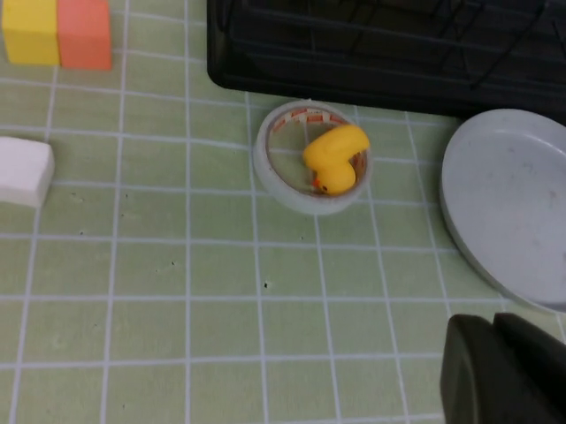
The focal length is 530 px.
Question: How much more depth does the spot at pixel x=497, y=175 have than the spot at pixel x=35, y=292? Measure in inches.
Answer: Approx. 6.0 inches

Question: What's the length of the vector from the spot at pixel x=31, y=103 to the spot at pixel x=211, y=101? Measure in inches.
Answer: Approx. 5.5 inches

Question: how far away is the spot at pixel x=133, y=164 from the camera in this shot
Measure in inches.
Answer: Approx. 16.1 inches

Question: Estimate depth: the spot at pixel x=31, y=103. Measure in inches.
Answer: Approx. 16.2 inches

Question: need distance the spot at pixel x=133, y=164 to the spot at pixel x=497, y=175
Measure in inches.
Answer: Approx. 12.9 inches

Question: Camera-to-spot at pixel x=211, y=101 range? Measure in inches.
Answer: Approx. 18.0 inches

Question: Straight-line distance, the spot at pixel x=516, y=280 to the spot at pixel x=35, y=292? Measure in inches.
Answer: Approx. 14.5 inches

